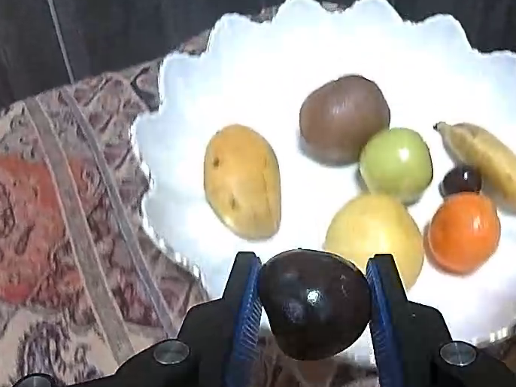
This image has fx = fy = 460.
The paisley cloth at [16, 261] would end up on which side, left or right, if the picture were turned through 180°?
right
Pushed sideways the short way to the frame's border, which border does the paisley cloth at [16, 261] hit, right or left?
left
